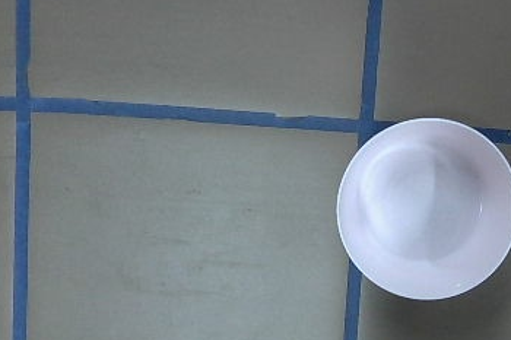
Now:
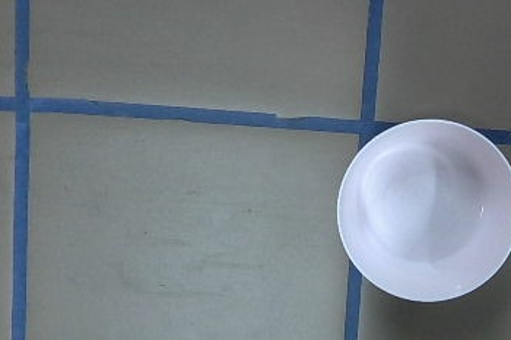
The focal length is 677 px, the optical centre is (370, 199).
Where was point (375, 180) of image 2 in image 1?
[375, 179]
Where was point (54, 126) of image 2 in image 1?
[55, 126]
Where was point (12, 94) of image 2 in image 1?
[13, 94]
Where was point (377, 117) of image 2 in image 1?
[376, 116]
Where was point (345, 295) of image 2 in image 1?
[344, 294]
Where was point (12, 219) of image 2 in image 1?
[13, 219]
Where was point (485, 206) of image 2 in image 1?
[484, 205]
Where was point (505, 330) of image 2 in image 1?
[505, 328]
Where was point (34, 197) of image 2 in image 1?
[35, 197]
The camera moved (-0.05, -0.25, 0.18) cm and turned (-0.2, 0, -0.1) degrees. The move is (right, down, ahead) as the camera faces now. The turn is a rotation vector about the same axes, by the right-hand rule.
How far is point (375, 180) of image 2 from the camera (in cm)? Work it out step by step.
In image 1: (375, 179)
Lens distortion: small
Without the rotation = (375, 179) rotated by (0.2, 0, 0.1) degrees = (375, 177)
Shift in y = 177 - 180 = -3 px, too small to triangulate
Depth ≈ 47.5 cm
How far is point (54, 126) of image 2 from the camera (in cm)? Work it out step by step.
In image 1: (55, 126)
Lens distortion: small
Without the rotation = (55, 126) rotated by (0.2, 0, 0.1) degrees = (55, 123)
Shift in y = 123 - 126 = -3 px, too small to triangulate
Depth ≈ 47.2 cm
